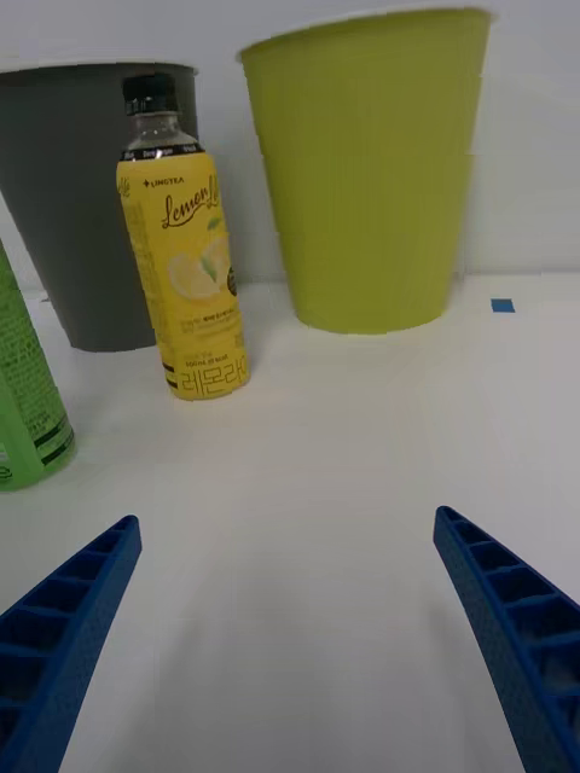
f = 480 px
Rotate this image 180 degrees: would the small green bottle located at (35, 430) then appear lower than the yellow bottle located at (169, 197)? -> no
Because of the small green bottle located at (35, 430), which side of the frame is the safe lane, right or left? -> right
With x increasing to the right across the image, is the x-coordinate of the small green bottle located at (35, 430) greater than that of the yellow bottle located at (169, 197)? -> no
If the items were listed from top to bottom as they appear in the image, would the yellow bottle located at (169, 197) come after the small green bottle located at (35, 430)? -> no
